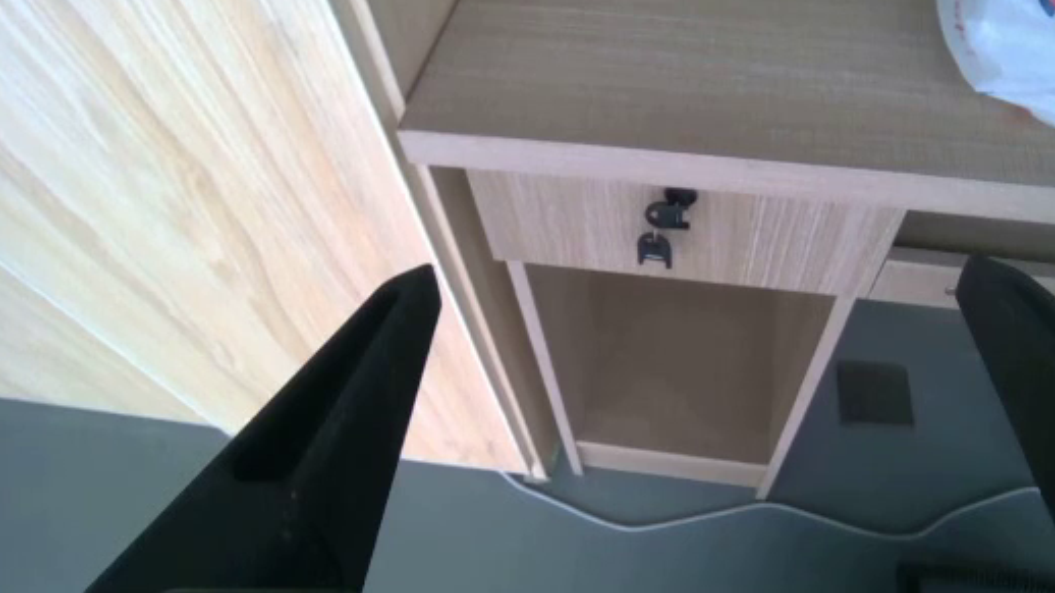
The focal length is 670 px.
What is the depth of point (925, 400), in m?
1.073
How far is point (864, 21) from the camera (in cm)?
46.6
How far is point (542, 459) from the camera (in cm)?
94.4
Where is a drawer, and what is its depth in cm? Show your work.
Location: (762, 241)
Edges: (481, 214), (881, 253)
Size in pixels = sqrt((881 - 481)**2 + (253 - 214)**2) = 402 px
Physical size ~ 28.9 cm
Depth = focal length * physical size / size in pixels = 670 * 28.9 / 402 = 48.2 cm
